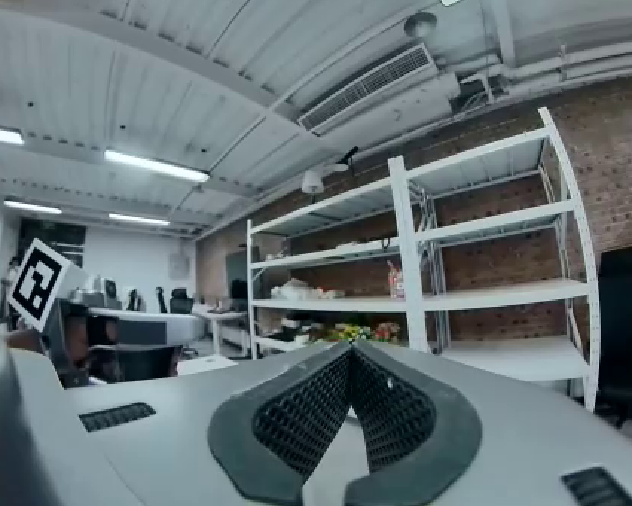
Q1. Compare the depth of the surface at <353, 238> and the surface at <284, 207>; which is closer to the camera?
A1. The surface at <353, 238>

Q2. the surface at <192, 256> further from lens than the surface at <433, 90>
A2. Yes

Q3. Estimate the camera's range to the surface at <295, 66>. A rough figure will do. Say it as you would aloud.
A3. One hundred fifty-three centimetres

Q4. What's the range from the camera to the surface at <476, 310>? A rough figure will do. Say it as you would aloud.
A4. One hundred fifty-two centimetres

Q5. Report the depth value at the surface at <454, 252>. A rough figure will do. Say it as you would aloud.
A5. One hundred sixty-seven centimetres

